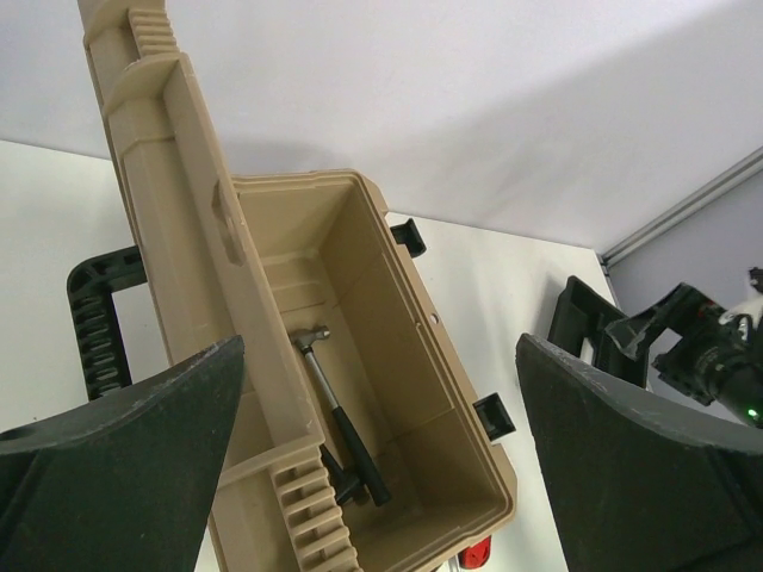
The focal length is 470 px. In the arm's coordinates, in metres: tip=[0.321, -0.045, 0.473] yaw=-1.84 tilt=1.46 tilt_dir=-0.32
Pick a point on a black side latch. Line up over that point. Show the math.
Black side latch: at (491, 411)
Where the gripper would land: (220, 515)
Error right in the image ≈ 0.274 m
Error up in the image ≈ 0.107 m
Image right, in the arm's axes = (cos(yaw), sin(yaw)) = (cos(-1.84), sin(-1.84)) = (-0.266, -0.964)
Image up, in the arm's axes = (-sin(yaw), cos(yaw)) = (0.964, -0.266)
Move = error right × image right + error up × image up = 0.274 × (-0.266, -0.964) + 0.107 × (0.964, -0.266) = (0.030, -0.293) m
New position = tip + move = (0.321, -0.045) + (0.030, -0.293) = (0.351, -0.338) m
Distance to move = √(0.030² + (-0.293)²) = 0.295 m
Lined up already (within 0.02 m)? 0.295 ≥ 0.02, so no
